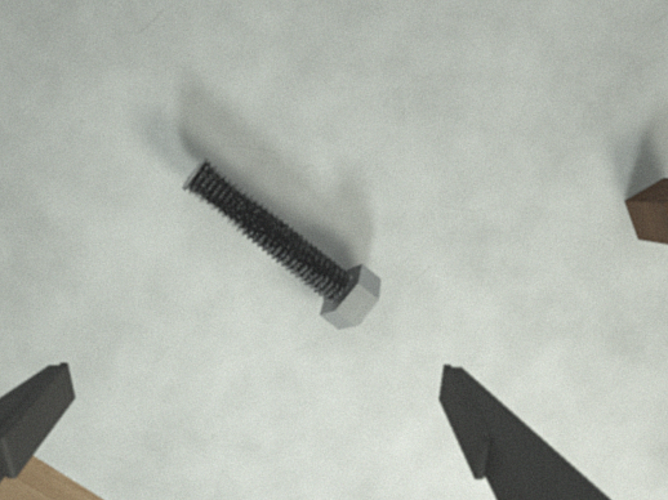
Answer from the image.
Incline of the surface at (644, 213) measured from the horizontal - 90 degrees
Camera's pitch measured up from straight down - 14 degrees
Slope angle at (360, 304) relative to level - 0 degrees
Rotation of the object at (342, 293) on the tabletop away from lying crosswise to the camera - 40 degrees
